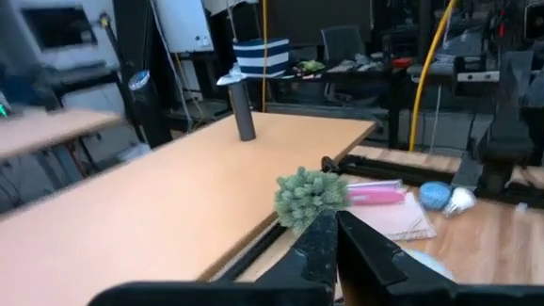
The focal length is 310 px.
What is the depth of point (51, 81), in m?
2.66
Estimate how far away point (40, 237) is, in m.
0.76
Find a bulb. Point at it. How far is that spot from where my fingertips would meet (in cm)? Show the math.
Where the fingertips would meet: pixel (332, 225), depth ≈ 11.0 cm
Bulb: pixel (463, 201), depth ≈ 61.5 cm
Ahead = object depth - fingertip depth = 61.5 - 11.0 = 50.5 cm
Right of the fingertips ≈ 31.4 cm
Down from the fingertips ≈ 3.9 cm
Straight-line distance = sqrt(ahead^2 + right^2 + down^2) = sqrt(50.5^2 + 31.4^2 + 3.9^2) = 59.6 cm
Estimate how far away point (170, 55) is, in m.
4.42
